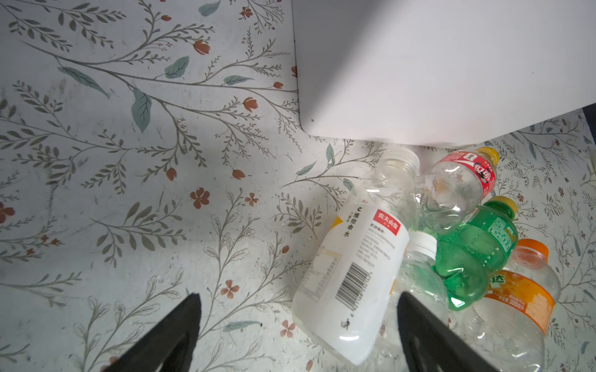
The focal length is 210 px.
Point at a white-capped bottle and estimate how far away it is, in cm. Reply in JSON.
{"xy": [344, 288], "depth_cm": 14.9}
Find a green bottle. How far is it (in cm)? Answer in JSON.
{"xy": [475, 251], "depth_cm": 20.9}
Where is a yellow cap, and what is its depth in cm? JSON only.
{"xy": [503, 199], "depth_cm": 26.2}
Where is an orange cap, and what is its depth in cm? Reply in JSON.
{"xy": [528, 243], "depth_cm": 26.4}
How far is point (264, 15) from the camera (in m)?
0.255
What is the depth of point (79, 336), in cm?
14.5
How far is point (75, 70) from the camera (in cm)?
17.9
